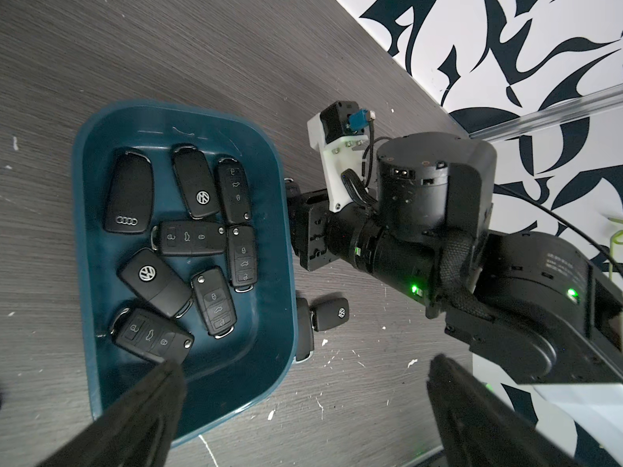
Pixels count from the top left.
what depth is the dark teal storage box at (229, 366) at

It's 27.7 cm away.

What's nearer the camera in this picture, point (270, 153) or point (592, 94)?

Point (270, 153) is nearer the lens.

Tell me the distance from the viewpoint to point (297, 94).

Roughly 37.7 cm.

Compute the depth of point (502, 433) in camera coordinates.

6.3 cm or so.

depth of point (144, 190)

It's roughly 22.5 cm from the lens.

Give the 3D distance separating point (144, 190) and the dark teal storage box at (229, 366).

Roughly 18.3 cm in a straight line.

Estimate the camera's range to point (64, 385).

It's roughly 20.5 cm from the lens.

